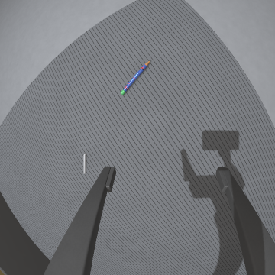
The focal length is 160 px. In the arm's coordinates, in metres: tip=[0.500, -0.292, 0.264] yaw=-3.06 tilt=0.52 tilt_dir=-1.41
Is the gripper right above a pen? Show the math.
Pen: at (134, 78)
Spot straight below the gripper: (165, 137)
Error right in the picture ~ -0.065 m
Error up in the picture ~ 0.120 m
Picture right, in the arm's axes = (cos(yaw), sin(yaw)) = (cos(-3.06), sin(-3.06)) = (-0.997, -0.082)
Picture up, in the arm's axes = (-sin(yaw), cos(yaw)) = (0.082, -0.997)
Move = error right * picture right + error up * picture up = -0.065 * (-0.997, -0.082) + 0.120 * (0.082, -0.997) = (0.075, -0.114) m
Target = tip + move = (0.500, -0.292) + (0.075, -0.114) = (0.575, -0.406) m
Length of the move = sqrt(0.075**2 + (-0.114)**2) = 0.136 m
Lined up (within 0.02 m)? 0.136 >= 0.02, so no
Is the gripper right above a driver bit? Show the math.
Driver bit: at (84, 163)
Spot straight below the gripper: (165, 137)
Error right in the picture ~ -0.180 m
Error up in the picture ~ -0.061 m
Picture right, in the arm's axes = (cos(yaw), sin(yaw)) = (cos(-3.06), sin(-3.06)) = (-0.997, -0.082)
Picture up, in the arm's axes = (-sin(yaw), cos(yaw)) = (0.082, -0.997)
Move = error right * picture right + error up * picture up = -0.180 * (-0.997, -0.082) + (-0.061) * (0.082, -0.997) = (0.174, 0.076) m
Target = tip + move = (0.500, -0.292) + (0.174, 0.076) = (0.674, -0.216) m
Length of the move = sqrt(0.174**2 + 0.076**2) = 0.190 m
Lined up (within 0.02 m)? 0.190 >= 0.02, so no
